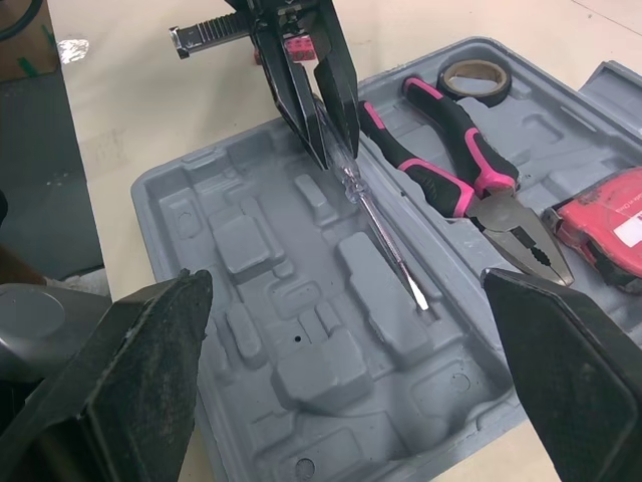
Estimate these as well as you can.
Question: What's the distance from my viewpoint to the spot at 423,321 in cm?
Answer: 17.3cm

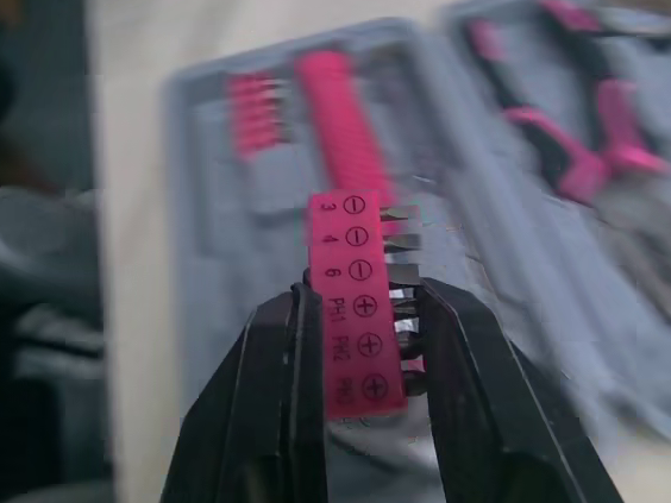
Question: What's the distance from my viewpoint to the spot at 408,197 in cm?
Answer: 18.9cm

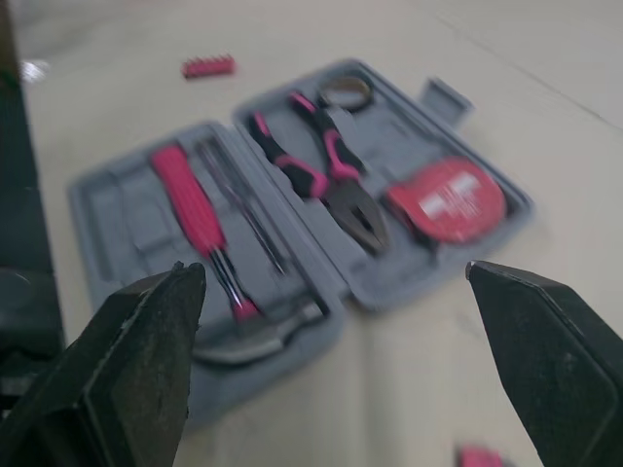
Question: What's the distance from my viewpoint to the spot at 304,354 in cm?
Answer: 19.6cm

